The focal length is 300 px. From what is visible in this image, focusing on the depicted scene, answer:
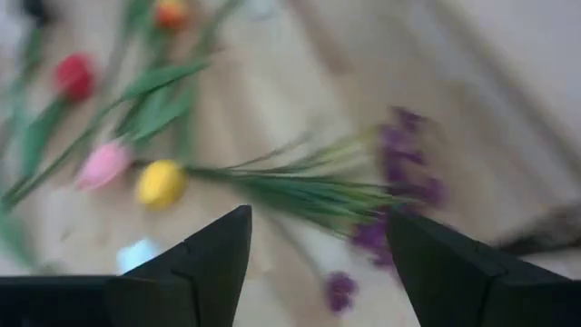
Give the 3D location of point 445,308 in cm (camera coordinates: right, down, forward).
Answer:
(3.8, 3.6, 7.2)

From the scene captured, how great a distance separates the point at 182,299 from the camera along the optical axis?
53mm

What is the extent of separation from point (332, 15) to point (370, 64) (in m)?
0.093

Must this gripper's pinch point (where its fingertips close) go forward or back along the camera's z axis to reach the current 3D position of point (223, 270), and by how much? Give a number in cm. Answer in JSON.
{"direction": "back", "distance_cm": 3.4}

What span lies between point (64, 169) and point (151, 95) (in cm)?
11.3

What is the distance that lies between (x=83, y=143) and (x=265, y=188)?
201 millimetres

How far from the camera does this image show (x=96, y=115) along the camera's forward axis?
321mm

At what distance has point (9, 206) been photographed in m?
0.275

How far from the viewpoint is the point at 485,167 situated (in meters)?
0.300

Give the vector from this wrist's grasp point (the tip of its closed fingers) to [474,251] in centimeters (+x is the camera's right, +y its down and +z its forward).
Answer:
(3.3, 0.2, -4.0)

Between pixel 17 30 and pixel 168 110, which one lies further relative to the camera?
pixel 17 30

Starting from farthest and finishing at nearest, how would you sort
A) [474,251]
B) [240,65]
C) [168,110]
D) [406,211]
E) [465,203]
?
[240,65] → [168,110] → [465,203] → [406,211] → [474,251]

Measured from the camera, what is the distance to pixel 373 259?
0.259m

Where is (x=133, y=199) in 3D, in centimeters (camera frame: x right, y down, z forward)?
(-15.1, 3.3, 28.1)

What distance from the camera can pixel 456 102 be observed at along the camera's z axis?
0.334 meters

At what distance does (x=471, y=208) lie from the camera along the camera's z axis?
28.1 cm

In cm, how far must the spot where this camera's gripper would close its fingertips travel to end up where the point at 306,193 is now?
16.1

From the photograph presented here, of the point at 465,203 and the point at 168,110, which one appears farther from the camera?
the point at 168,110

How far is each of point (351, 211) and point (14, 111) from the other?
36.9 centimetres

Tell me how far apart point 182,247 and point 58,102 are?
34.7cm

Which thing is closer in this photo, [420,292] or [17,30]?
[420,292]

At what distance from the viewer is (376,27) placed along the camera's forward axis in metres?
0.382

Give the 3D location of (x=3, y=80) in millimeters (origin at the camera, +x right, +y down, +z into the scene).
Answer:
(-336, -98, 340)

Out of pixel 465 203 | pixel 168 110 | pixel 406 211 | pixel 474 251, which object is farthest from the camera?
pixel 168 110

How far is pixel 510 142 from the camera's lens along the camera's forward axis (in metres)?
0.312

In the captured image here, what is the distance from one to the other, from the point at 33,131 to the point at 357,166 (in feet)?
1.087

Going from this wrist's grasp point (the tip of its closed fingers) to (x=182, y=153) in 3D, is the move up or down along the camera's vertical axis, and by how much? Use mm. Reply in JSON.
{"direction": "up", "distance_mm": 30}
